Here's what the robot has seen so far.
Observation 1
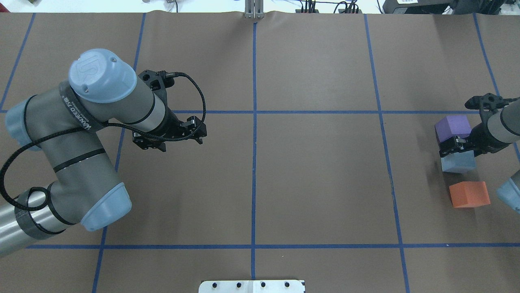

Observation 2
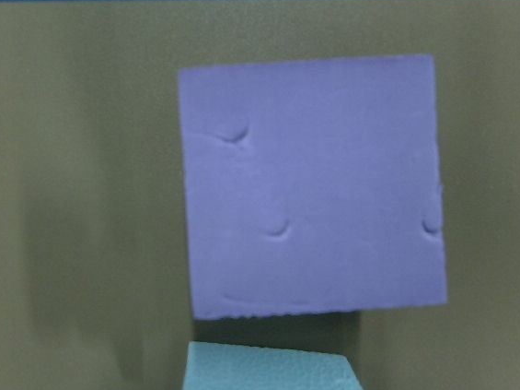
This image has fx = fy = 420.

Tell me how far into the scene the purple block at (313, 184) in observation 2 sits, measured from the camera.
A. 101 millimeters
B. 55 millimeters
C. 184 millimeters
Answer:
A.
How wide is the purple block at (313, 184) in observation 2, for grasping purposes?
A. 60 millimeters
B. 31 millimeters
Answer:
A.
